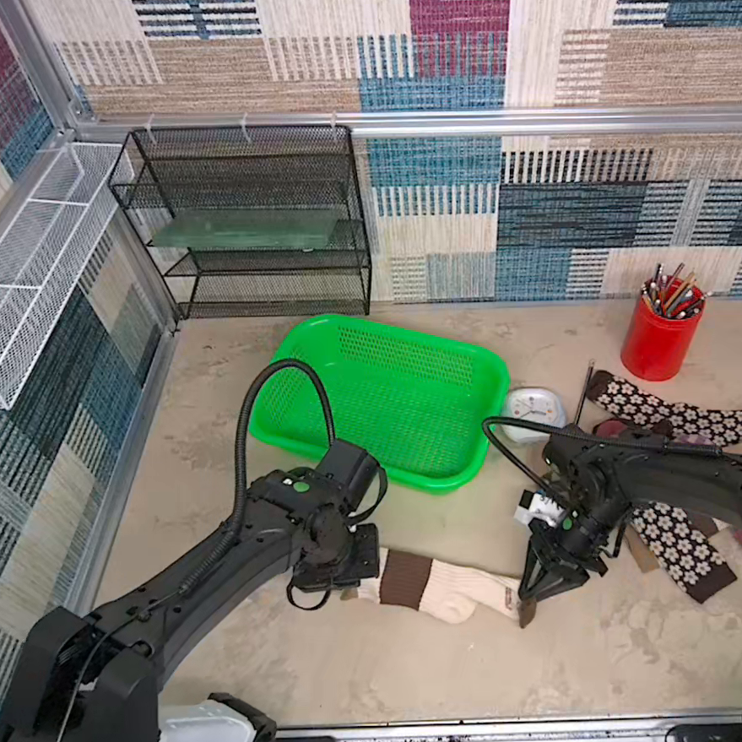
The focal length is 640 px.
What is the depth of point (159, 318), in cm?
123.5
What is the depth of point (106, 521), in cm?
101.5
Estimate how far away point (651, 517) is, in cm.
93.0
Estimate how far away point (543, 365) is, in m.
1.13
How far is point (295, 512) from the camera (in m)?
0.59
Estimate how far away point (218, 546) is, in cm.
53.0
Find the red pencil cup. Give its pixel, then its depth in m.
(662, 332), 1.043 m
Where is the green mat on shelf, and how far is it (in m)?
(286, 233), 0.944 m
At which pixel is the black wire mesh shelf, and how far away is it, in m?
(244, 230), 0.964 m
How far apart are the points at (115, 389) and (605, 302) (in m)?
0.91
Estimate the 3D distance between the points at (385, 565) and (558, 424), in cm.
35.3
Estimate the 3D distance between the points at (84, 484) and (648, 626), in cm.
85.4
